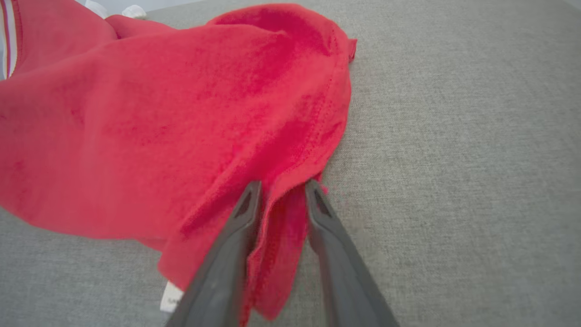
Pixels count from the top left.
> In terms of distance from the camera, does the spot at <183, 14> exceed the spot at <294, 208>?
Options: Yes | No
Yes
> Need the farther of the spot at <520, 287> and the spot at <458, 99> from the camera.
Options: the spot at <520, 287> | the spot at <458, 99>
the spot at <458, 99>
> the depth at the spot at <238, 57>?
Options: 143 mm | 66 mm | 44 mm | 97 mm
143 mm
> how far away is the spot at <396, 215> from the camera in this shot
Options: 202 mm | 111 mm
111 mm
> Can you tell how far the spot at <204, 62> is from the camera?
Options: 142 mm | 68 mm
142 mm
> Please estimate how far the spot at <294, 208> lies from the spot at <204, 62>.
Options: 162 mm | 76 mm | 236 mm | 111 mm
111 mm
